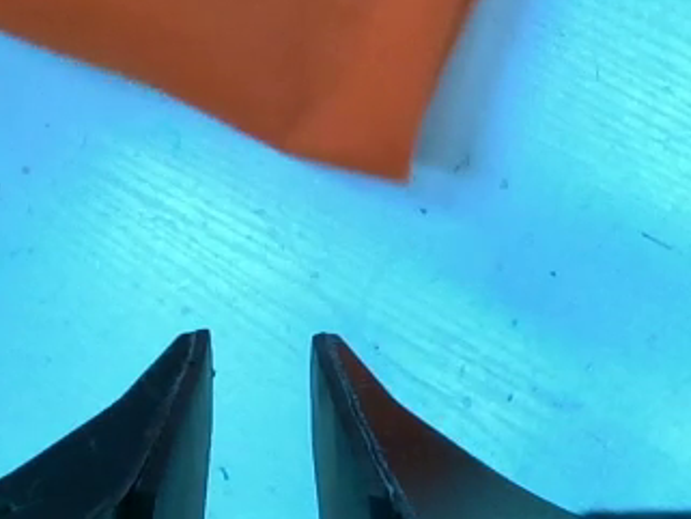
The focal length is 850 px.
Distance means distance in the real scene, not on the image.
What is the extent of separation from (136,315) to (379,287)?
9.6 cm

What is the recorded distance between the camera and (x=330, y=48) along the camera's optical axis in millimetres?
249

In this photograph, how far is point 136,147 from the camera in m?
0.313

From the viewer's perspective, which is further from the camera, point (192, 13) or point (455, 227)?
point (455, 227)

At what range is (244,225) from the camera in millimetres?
303

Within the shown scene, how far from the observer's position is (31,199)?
328mm

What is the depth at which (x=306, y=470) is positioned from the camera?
30.5cm

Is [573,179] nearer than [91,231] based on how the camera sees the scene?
Yes

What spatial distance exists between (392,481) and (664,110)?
211 millimetres

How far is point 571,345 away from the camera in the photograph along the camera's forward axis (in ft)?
0.903

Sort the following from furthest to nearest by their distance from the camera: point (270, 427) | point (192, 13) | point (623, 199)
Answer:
point (270, 427), point (623, 199), point (192, 13)

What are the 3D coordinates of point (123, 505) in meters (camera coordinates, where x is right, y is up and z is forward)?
(-0.020, -0.022, 0.074)

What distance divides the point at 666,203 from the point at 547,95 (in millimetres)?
48

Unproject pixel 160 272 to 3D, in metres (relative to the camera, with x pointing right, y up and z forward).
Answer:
(-0.070, -0.005, 0.314)

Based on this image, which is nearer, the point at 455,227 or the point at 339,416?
the point at 339,416

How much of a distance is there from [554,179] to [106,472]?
21.4cm

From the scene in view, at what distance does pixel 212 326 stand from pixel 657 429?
0.502 feet

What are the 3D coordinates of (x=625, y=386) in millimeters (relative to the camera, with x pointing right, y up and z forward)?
(86, -39, 272)

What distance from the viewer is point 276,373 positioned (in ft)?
0.999

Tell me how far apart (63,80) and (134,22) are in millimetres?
104

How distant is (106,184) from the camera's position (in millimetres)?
317

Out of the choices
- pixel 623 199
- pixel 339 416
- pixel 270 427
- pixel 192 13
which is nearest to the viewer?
pixel 339 416

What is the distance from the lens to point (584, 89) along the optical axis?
0.877ft
